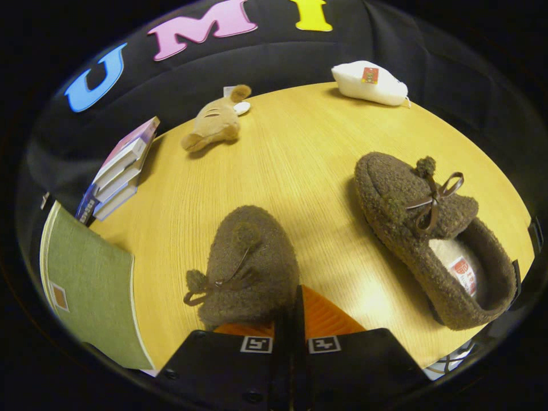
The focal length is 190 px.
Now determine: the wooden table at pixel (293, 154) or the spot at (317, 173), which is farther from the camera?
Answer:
The wooden table at pixel (293, 154), I'd say.
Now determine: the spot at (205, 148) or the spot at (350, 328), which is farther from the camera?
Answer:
The spot at (205, 148), I'd say.
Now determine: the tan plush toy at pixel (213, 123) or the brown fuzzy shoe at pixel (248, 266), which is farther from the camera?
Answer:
The tan plush toy, I'd say.
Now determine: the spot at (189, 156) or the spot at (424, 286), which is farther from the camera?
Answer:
The spot at (189, 156), I'd say.
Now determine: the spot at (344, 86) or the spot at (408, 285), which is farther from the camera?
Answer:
The spot at (344, 86), I'd say.
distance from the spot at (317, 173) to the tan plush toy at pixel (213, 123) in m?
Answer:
About 0.236 m apart.
